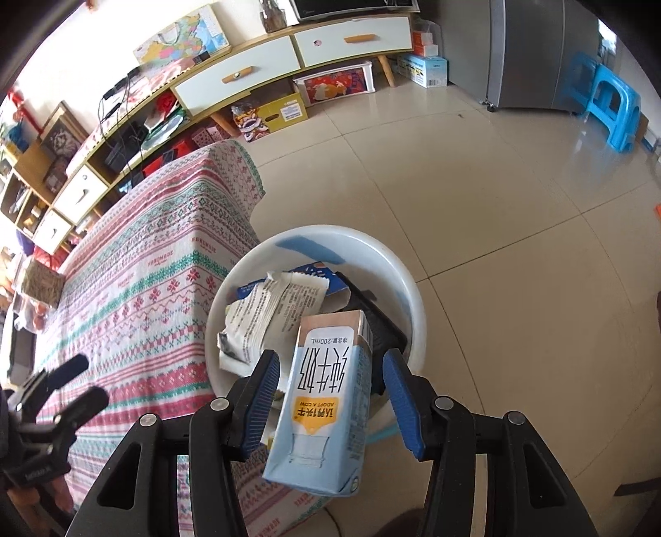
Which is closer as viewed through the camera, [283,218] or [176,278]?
[176,278]

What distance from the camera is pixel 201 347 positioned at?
203mm

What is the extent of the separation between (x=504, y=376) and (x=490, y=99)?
101.8 cm

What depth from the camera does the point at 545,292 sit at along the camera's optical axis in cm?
43.0

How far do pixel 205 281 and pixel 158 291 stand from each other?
62mm

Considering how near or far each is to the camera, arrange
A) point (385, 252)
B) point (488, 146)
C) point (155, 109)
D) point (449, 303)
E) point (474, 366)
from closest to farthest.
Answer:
point (385, 252) < point (474, 366) < point (449, 303) < point (488, 146) < point (155, 109)

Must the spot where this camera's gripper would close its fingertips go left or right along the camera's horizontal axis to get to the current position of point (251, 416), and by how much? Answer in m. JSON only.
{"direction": "left", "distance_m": 0.028}

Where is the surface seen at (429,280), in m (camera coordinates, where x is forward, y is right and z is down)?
(0.505, 0.204, -0.021)

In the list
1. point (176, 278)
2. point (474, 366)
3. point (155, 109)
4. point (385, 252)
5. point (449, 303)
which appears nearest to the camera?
point (385, 252)

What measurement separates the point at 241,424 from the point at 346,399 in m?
0.076

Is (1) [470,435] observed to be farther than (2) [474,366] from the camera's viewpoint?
No

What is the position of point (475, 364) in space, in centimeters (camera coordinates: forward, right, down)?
(42.0, 27.6, 14.1)

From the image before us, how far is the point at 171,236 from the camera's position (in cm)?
26.8

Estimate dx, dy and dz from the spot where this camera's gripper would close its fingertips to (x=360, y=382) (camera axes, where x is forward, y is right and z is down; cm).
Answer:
(1.7, 1.6, 1.9)

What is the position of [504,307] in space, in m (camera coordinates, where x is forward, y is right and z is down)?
(0.445, 0.361, 0.035)

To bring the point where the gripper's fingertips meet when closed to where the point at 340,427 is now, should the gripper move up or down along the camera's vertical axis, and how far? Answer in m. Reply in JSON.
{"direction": "down", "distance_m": 0.036}

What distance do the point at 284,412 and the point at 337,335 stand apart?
0.200ft

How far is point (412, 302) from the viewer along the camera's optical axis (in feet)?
0.575

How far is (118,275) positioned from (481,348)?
62.9cm

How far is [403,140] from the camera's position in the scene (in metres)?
0.698

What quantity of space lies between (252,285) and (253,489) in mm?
201

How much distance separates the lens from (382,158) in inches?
26.70

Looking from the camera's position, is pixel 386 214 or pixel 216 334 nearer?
pixel 216 334

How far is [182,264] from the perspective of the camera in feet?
0.796

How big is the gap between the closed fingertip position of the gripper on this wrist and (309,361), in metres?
0.035

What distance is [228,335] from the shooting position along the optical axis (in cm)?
19.0

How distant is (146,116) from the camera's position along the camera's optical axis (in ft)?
2.326
